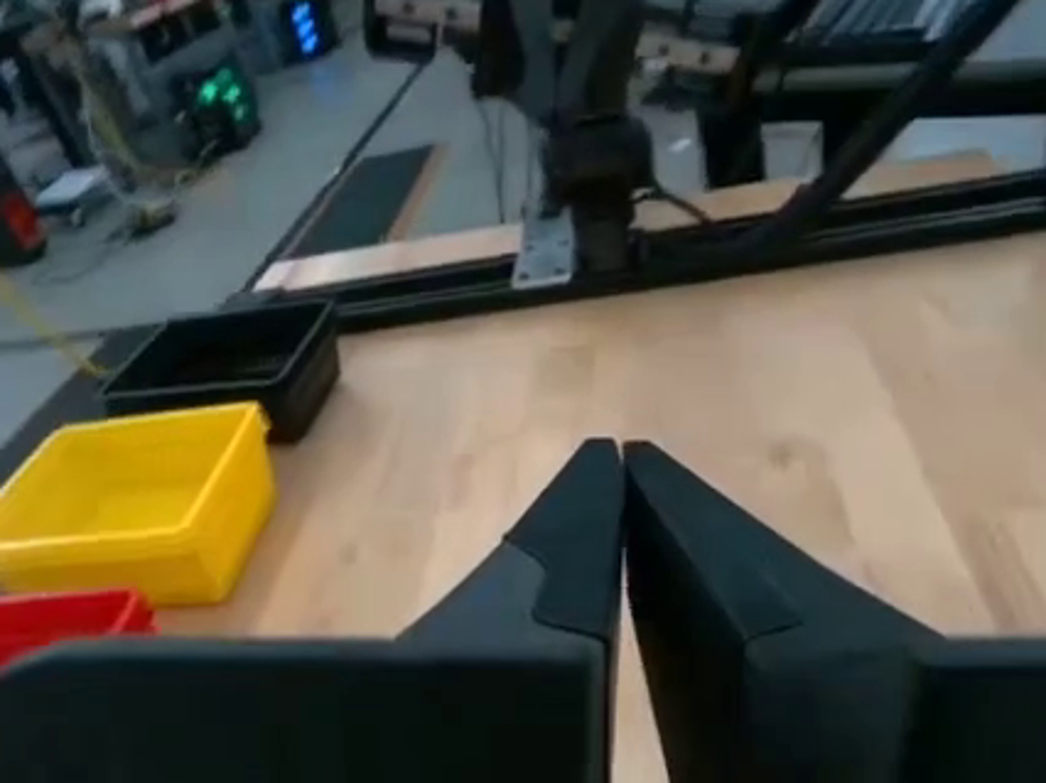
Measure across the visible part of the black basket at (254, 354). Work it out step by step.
Actual size ≈ 16.9 cm
Edge pixels: (108, 382), (339, 370)
Apparent size = √((339 - 108)² + (382 - 370)²) = 231 px
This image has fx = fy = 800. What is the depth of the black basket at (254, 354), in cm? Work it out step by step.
Distance = focal length · actual size / apparent size = 800 · 16.9 / 231 = 58.5 cm
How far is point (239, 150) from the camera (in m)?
4.47
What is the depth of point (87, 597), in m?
0.39
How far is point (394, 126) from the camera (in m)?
4.21
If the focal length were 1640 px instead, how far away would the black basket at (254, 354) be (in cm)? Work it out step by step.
Distance = focal length · actual size / apparent size = 1640 · 16.9 / 231 = 120.0 cm
